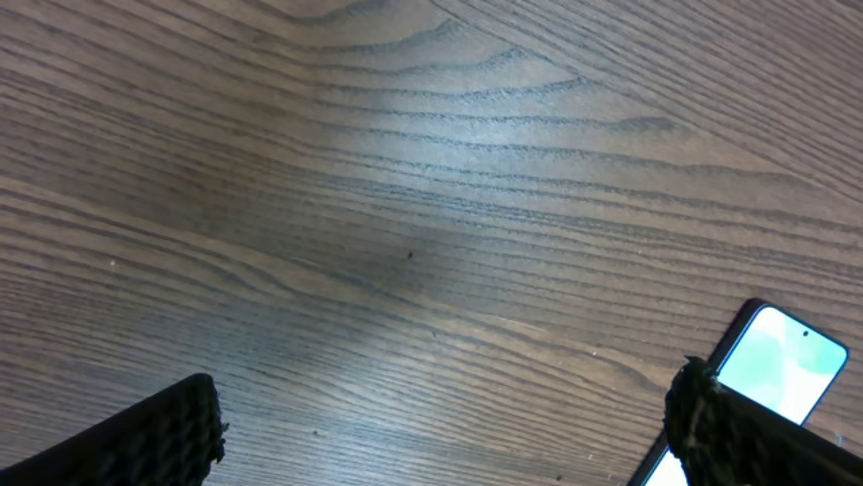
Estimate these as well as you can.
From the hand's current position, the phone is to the right.
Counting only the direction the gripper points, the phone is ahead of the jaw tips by 117 millimeters.
